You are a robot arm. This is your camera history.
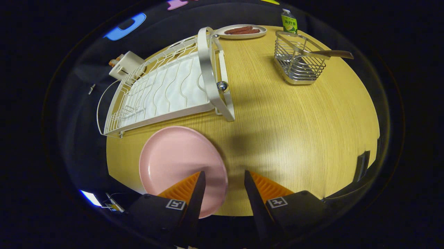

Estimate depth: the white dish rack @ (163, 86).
0.252 metres

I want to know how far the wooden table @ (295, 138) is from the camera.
0.148 metres

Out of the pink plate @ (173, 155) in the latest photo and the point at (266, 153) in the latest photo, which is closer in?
the point at (266, 153) in the latest photo

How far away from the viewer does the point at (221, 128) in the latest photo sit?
0.196 metres

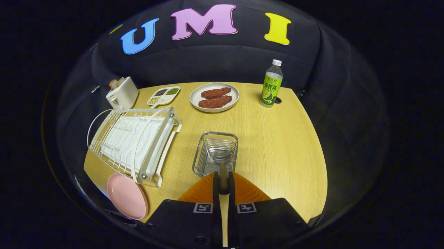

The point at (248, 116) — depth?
0.385 metres

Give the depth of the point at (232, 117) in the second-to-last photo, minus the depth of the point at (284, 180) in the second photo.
-0.062 metres

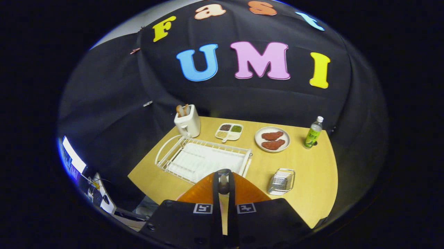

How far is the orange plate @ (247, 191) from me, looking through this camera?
0.095 metres

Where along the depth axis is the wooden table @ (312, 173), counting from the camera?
0.368 metres

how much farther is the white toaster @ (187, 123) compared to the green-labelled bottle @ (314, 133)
0.181 metres

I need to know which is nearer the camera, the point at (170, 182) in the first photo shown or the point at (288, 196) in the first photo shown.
the point at (288, 196) in the first photo shown

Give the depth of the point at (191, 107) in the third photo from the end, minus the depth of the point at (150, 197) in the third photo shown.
-0.209 metres

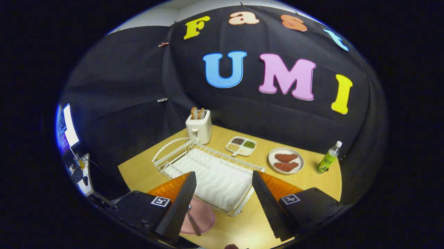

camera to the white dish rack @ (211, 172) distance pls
0.441 metres

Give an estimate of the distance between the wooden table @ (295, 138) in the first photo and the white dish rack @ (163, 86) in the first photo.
0.325 metres

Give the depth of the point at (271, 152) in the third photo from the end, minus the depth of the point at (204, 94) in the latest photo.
-0.548 metres

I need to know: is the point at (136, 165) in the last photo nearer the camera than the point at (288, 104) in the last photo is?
yes

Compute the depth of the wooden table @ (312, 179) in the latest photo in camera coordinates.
0.357 metres

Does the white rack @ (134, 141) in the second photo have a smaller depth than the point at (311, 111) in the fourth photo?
yes

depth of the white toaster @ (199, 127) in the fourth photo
0.570 metres

